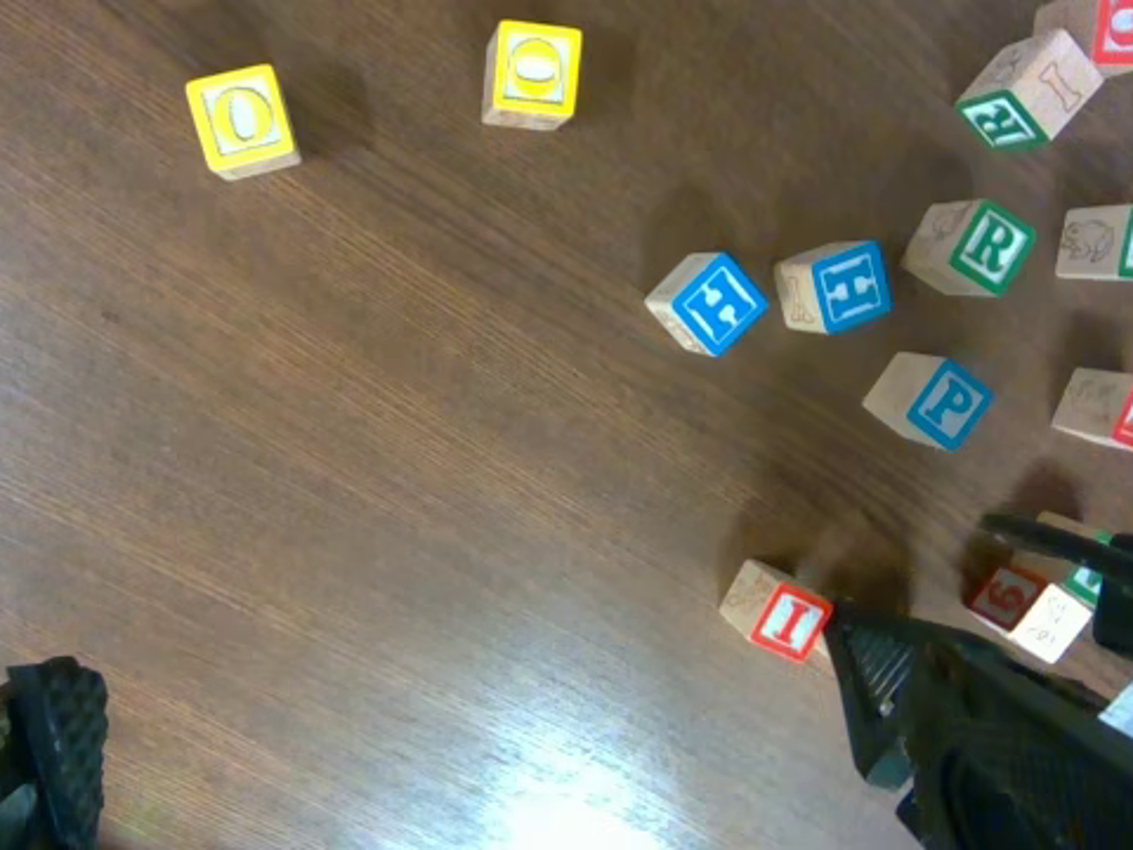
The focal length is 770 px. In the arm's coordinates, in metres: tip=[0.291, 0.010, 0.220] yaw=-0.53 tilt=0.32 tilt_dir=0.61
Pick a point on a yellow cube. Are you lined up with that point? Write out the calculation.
Yellow cube: pixel (239, 114)
Going straight down, the gripper lands at: (402, 413)
Offset right in the picture: about -0.056 m
Offset up in the picture: about 0.110 m
Picture right, in the arm's axes = (cos(yaw), sin(yaw)) = (cos(-0.53), sin(-0.53)) = (0.863, -0.506)
Picture up, in the arm's axes = (-sin(yaw), cos(yaw)) = (0.506, 0.863)
Move = offset right * picture right + offset up * picture up = -0.056 * (0.863, -0.506) + 0.110 * (0.506, 0.863) = (0.007, 0.123) m
New position = tip + move = (0.291, 0.010) + (0.007, 0.123) = (0.298, 0.133) m
Length of the move = sqrt(0.007^2 + 0.123^2) = 0.123 m
Lined up (within 0.02 m)? 0.123 >= 0.02, so no
